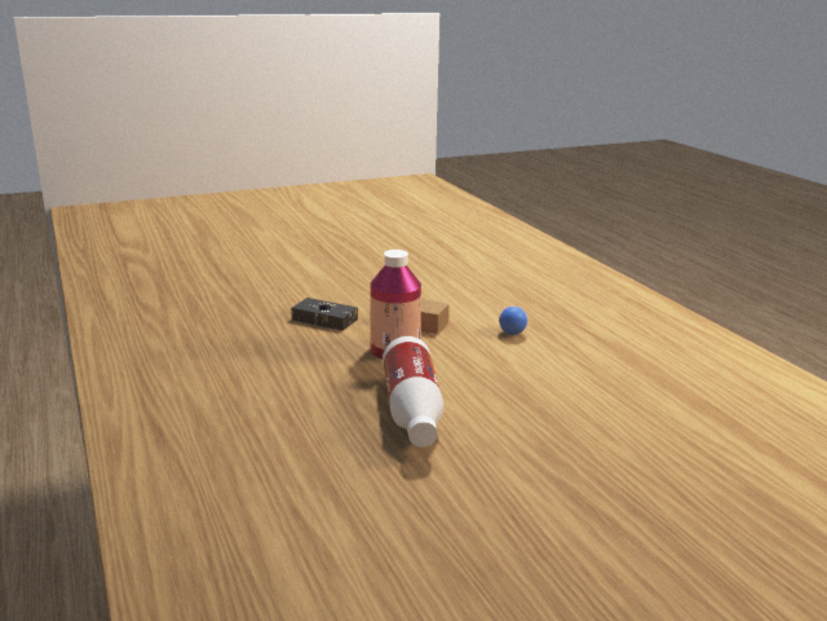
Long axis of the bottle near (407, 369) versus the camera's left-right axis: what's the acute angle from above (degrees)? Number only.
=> 84
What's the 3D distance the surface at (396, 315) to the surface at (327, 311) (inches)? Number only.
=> 6.3
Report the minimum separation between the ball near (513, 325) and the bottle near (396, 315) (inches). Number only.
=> 4.7
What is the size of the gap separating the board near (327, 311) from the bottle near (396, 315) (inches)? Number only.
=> 2.4
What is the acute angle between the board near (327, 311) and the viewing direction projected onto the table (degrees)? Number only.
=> 66
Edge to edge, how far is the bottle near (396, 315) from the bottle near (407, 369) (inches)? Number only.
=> 2.0
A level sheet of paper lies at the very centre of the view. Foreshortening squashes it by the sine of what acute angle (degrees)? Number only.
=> 23
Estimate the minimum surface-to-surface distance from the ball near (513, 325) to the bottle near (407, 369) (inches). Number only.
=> 6.4
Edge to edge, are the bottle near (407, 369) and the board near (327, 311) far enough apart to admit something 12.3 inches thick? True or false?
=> false
